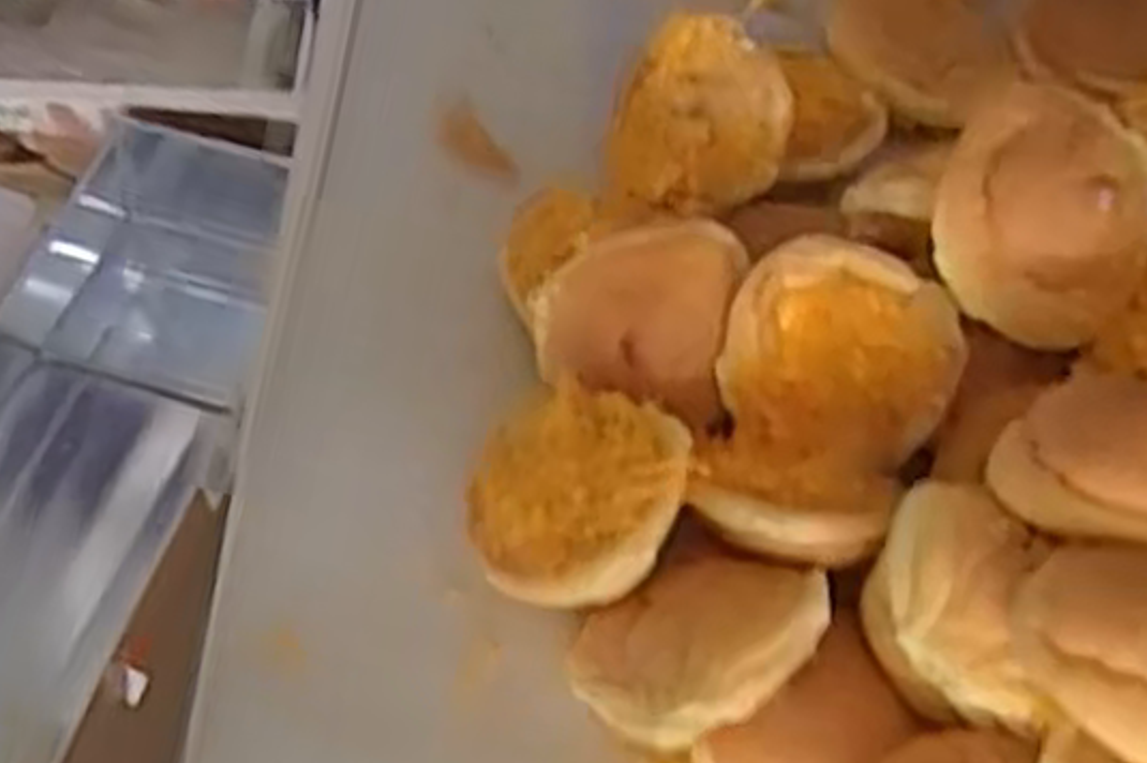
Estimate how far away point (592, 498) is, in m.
0.508
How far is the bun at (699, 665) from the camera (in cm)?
49.6
